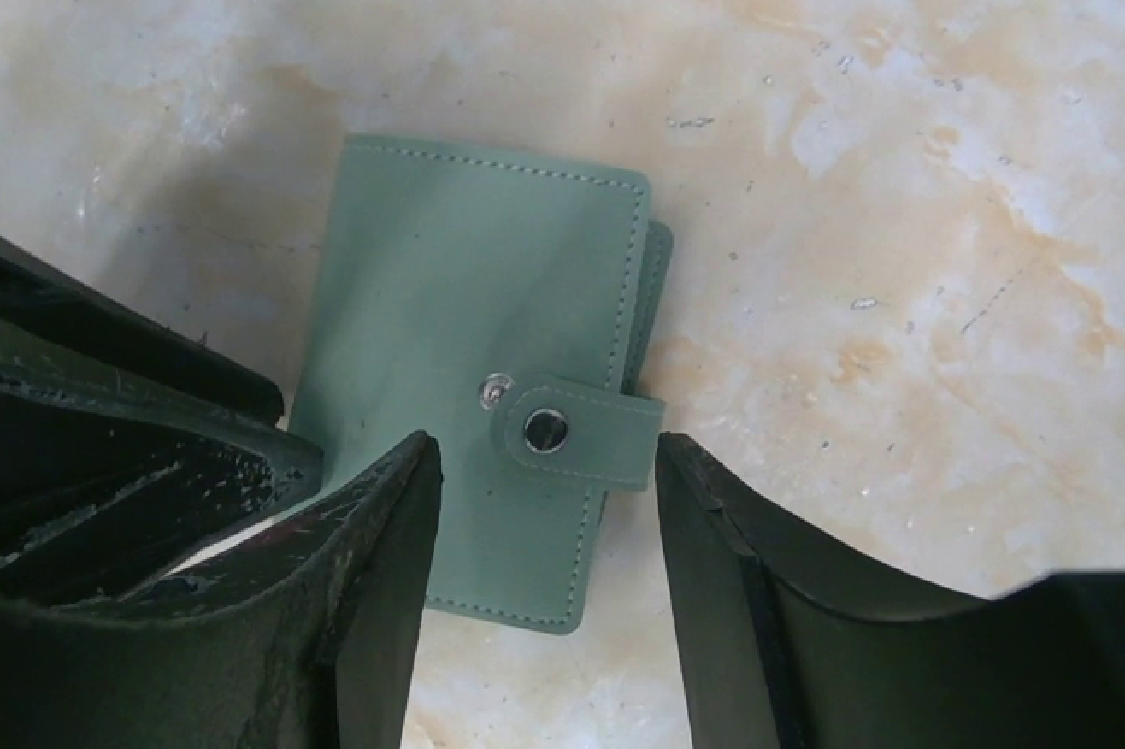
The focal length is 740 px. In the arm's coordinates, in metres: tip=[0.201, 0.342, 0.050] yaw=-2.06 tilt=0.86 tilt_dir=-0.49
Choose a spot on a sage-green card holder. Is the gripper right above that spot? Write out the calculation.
Sage-green card holder: at (496, 248)
Going straight down, the gripper lands at: (550, 439)
Offset right in the image ≈ -0.012 m
Offset up in the image ≈ 0.041 m
Image right, in the arm's axes = (cos(yaw), sin(yaw)) = (cos(-2.06), sin(-2.06)) = (-0.470, -0.883)
Image up, in the arm's axes = (-sin(yaw), cos(yaw)) = (0.883, -0.470)
Move = offset right × image right + offset up × image up = -0.012 × (-0.470, -0.883) + 0.041 × (0.883, -0.470) = (0.042, -0.009) m
Target = tip + move = (0.201, 0.342) + (0.042, -0.009) = (0.243, 0.333) m
Length of the move = √(0.042² + (-0.009)²) = 0.043 m
Lined up (within 0.02 m)? 0.043 ≥ 0.02, so no
